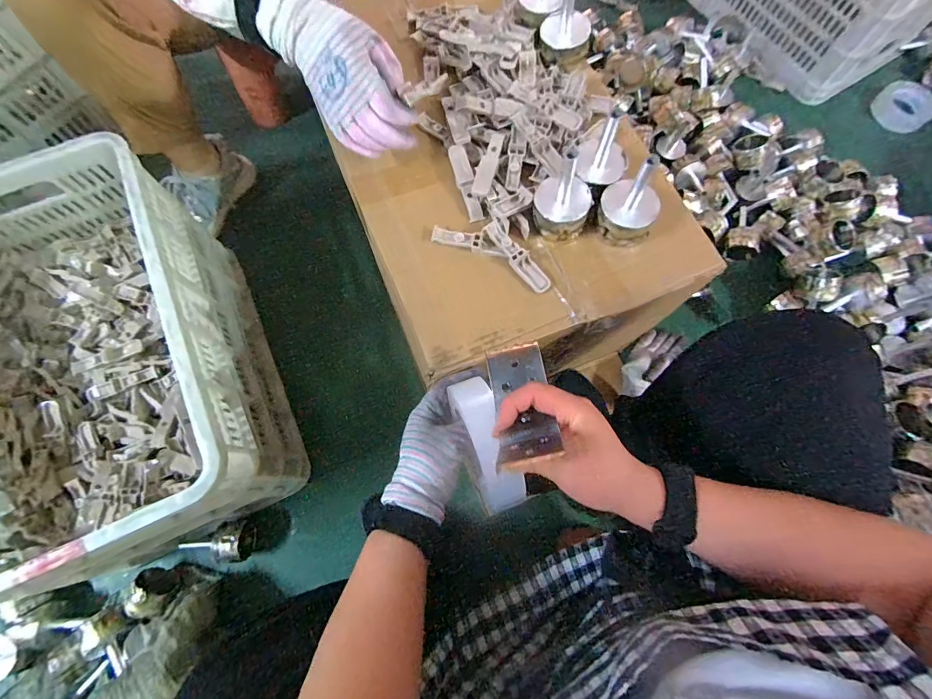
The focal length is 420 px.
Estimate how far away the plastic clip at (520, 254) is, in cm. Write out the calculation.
Edges: (490, 222), (545, 292)
Actual size ≈ 10.1 cm
Size in pixels = √((545 − 490)² + (292 − 222)²) = 89 px
Depth = focal length × actual size ÷ size in pixels = 420 × 10.1 ÷ 89 = 47.7 cm
